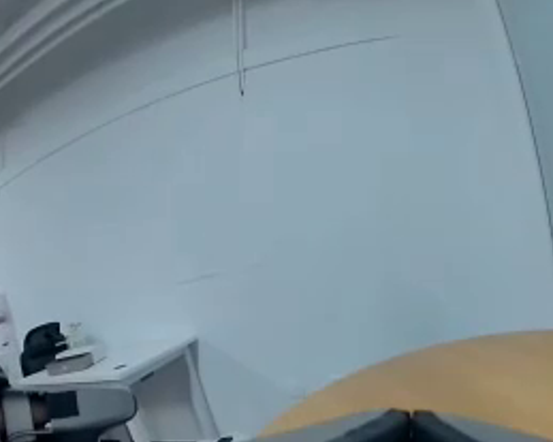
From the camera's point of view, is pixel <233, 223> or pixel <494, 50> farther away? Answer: Pixel <233, 223>
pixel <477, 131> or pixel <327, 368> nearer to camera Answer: Pixel <477, 131>
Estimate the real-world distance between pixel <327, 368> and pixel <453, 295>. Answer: 2.5ft
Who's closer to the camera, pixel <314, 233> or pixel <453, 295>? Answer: Pixel <453, 295>
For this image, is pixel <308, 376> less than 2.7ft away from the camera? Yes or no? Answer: No
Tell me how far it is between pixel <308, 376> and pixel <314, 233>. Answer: 2.5ft
